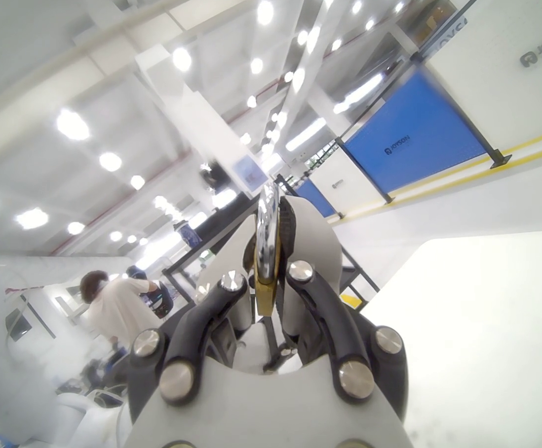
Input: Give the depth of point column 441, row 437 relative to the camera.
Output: 27 cm
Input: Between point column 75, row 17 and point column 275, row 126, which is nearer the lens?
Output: point column 75, row 17
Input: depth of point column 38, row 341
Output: 397 cm
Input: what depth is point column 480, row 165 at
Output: 203 cm
